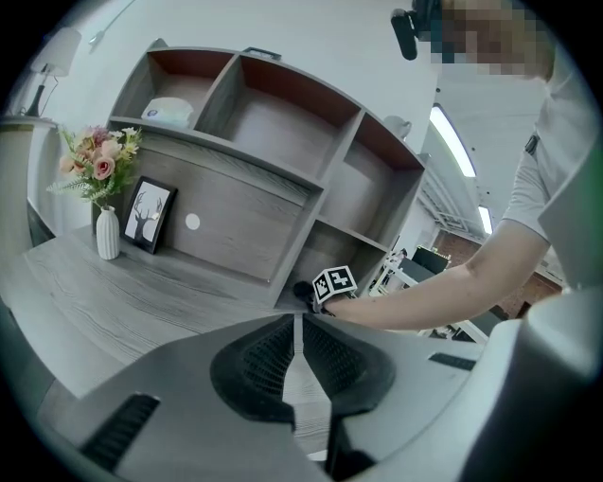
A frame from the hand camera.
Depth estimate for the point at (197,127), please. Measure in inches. Around 8.3in.
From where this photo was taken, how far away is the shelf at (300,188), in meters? Around 0.399m.
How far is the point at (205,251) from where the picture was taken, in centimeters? Around 41.4cm.
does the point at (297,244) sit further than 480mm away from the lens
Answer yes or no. No.
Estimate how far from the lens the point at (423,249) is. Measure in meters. Around 1.941m.
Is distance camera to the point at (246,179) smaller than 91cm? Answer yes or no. Yes.
